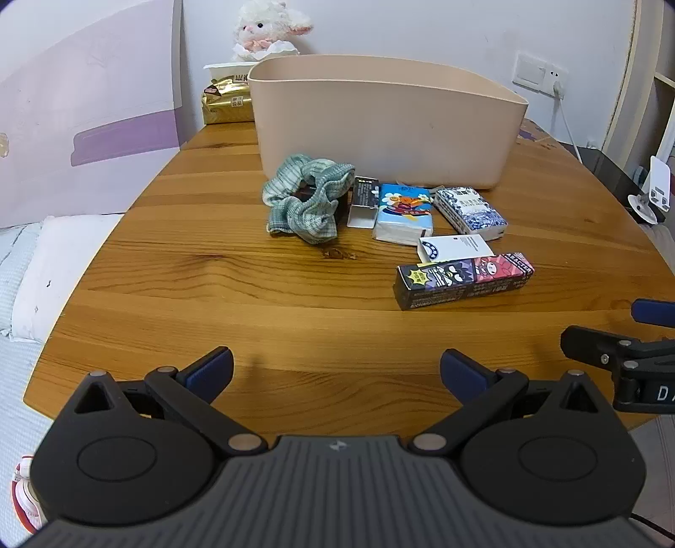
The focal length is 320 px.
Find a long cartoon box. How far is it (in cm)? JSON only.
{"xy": [464, 280], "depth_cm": 20.9}
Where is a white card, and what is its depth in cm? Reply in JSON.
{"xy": [456, 247], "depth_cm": 24.5}
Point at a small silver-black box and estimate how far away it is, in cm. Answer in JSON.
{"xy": [362, 197], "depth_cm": 27.3}
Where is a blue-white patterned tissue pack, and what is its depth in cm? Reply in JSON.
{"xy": [471, 209], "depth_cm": 27.2}
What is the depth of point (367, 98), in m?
0.237
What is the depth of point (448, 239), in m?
0.252
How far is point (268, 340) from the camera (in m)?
0.200
